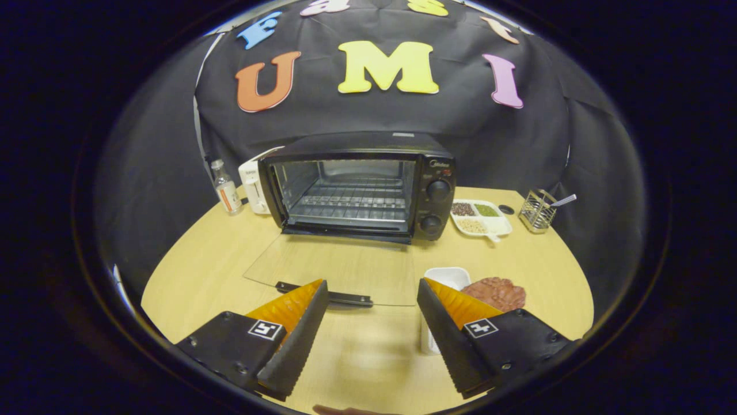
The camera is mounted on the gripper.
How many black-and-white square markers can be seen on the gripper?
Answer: Two
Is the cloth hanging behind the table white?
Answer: No, the cloth behind the table is black.
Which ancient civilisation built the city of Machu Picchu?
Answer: The Inca civilisation built Machu Picchu.
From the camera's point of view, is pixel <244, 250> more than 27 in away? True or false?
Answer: False
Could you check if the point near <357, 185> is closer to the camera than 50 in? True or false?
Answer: True
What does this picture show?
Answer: A fisheye view of a gripper's two jaws over a light wooden table that holds a black appliance with an open door, a bottle and some food items, in front of a black cloth backdrop with colourful letters.
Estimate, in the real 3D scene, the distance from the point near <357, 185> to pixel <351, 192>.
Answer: 1.6 in
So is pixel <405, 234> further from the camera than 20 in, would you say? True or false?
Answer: False
